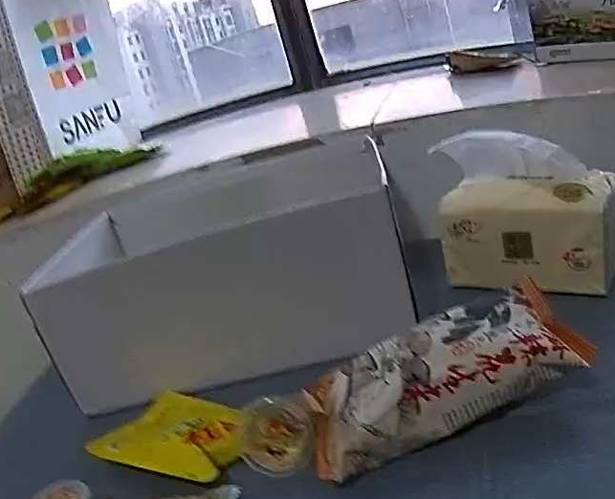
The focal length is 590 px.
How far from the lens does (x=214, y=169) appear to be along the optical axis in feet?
2.06

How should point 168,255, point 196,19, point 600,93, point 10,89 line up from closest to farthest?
point 168,255, point 600,93, point 10,89, point 196,19

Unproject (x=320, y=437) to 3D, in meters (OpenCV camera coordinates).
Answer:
(0.007, 0.102, 0.309)

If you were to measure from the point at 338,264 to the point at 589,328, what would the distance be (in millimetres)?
181

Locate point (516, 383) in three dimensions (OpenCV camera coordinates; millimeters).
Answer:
(114, 70, 300)

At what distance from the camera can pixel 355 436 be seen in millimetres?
296

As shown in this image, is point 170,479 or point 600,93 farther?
point 600,93

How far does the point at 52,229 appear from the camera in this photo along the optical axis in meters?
0.70

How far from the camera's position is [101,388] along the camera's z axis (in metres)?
0.44

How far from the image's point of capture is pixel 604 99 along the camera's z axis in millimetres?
509

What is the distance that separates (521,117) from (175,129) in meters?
0.83

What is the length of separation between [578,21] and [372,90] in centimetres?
32.2

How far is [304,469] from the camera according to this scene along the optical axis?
0.32m

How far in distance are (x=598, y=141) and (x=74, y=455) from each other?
54.4 cm

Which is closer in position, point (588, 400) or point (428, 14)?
point (588, 400)

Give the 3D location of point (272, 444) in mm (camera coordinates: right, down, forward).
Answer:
(-21, 111, 323)

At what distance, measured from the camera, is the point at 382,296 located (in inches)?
16.06

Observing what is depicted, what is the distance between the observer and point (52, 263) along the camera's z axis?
0.48 m

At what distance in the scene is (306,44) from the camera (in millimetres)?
1098

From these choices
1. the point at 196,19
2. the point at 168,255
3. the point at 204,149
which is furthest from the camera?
the point at 196,19

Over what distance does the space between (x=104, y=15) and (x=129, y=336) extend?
93.0 cm

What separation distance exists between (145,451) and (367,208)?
0.21 metres
